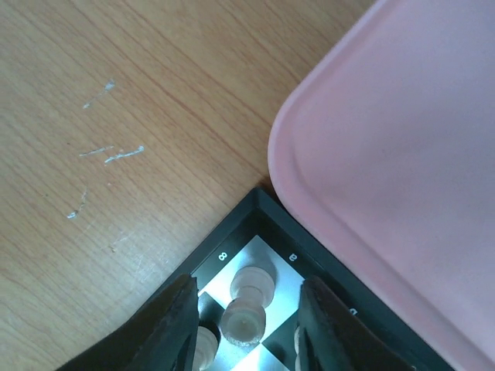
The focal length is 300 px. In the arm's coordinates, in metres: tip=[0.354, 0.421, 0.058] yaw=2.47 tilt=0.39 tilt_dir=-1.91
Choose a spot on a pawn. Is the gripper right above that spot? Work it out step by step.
Pawn: at (243, 324)
Going straight down, the gripper lands at: (252, 288)
Offset right in the picture ≈ -0.002 m
Offset up in the picture ≈ -0.009 m
Picture right, in the arm's axes = (cos(yaw), sin(yaw)) = (cos(2.47), sin(2.47)) = (-0.783, 0.622)
Picture up, in the arm's axes = (-sin(yaw), cos(yaw)) = (-0.622, -0.783)
Move = offset right × picture right + offset up × picture up = -0.002 × (-0.783, 0.622) + (-0.009) × (-0.622, -0.783) = (0.007, 0.006) m
Target = tip + move = (0.354, 0.421) + (0.007, 0.006) = (0.361, 0.427) m
Length of the move = √(0.007² + 0.006²) = 0.009 m
Lined up (within 0.02 m)? 0.009 < 0.02, so yes
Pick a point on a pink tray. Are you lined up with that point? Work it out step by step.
Pink tray: at (382, 146)
Going straight down, the gripper lands at: (252, 288)
Offset right in the picture ≈ 0.048 m
Offset up in the picture ≈ 0.047 m
Picture right, in the arm's axes = (cos(yaw), sin(yaw)) = (cos(2.47), sin(2.47)) = (-0.783, 0.622)
Picture up, in the arm's axes = (-sin(yaw), cos(yaw)) = (-0.622, -0.783)
Move = offset right × picture right + offset up × picture up = 0.048 × (-0.783, 0.622) + 0.047 × (-0.622, -0.783) = (-0.067, -0.007) m
Target = tip + move = (0.354, 0.421) + (-0.067, -0.007) = (0.287, 0.414) m
Length of the move = √((-0.067)² + (-0.007)²) = 0.067 m
Lined up (within 0.02 m)? 0.067 ≥ 0.02, so no
